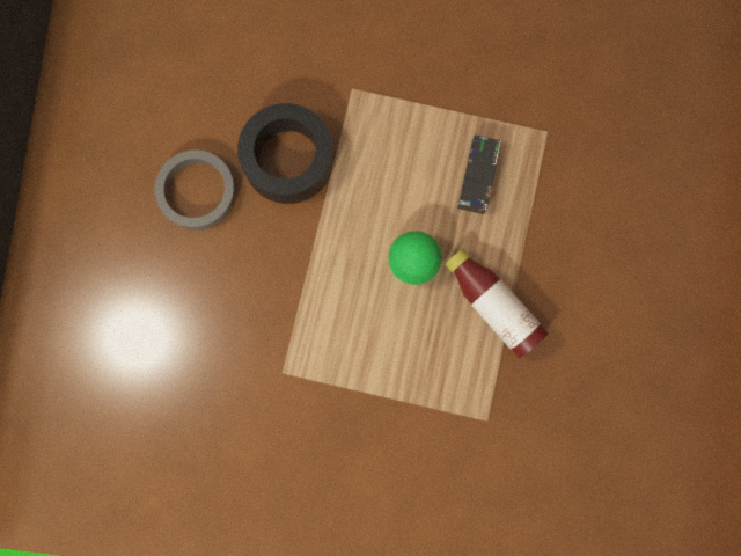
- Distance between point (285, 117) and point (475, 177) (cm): 25
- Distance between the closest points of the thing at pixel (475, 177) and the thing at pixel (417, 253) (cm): 6
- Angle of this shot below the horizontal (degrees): 82
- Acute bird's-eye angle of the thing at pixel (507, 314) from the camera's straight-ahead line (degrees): 39
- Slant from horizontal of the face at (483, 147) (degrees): 0
